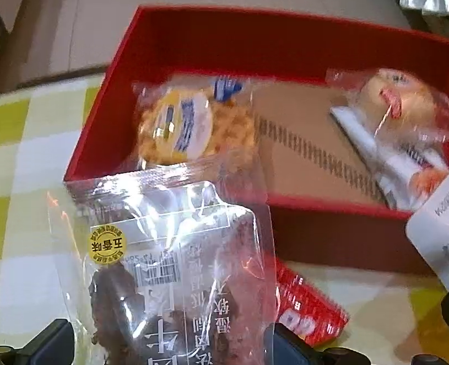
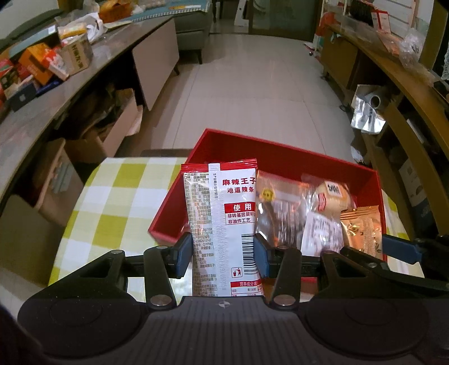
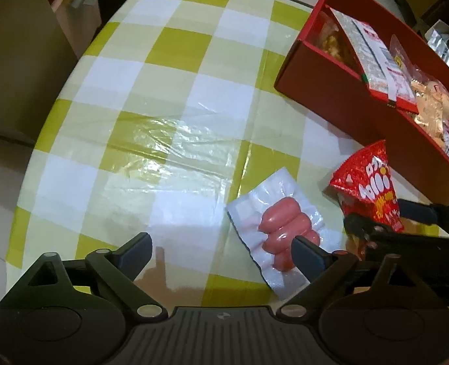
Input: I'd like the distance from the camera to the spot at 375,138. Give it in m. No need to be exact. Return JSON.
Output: {"result_m": 0.19}
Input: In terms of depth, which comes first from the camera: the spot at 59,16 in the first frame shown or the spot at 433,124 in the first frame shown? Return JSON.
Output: {"result": "spot at 433,124 in the first frame shown"}
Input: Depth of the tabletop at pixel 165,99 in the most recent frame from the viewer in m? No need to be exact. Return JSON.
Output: {"result_m": 0.19}
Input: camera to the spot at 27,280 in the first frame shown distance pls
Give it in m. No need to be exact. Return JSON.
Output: {"result_m": 0.24}
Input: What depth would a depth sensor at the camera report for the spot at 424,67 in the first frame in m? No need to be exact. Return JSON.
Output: {"result_m": 0.31}
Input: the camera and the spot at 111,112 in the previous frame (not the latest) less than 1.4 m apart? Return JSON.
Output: {"result": true}
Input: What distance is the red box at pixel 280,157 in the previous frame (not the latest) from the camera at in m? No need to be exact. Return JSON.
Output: {"result_m": 0.30}
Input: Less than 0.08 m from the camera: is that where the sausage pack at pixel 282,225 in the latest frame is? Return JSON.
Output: {"result": false}
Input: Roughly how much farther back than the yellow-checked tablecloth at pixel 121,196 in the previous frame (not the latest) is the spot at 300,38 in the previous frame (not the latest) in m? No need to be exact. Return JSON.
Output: {"result_m": 1.36}
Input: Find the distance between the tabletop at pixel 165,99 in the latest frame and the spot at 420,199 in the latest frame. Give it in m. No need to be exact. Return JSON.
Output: {"result_m": 0.29}
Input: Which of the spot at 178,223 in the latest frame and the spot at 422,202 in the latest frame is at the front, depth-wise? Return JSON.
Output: {"result": "spot at 178,223 in the latest frame"}
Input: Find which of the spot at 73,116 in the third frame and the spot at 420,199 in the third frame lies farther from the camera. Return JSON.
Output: {"result": "spot at 420,199 in the third frame"}
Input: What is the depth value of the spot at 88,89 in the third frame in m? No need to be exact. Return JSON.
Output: {"result_m": 0.19}
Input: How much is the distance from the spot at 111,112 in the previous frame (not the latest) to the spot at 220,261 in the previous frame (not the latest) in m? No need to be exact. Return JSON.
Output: {"result_m": 0.60}
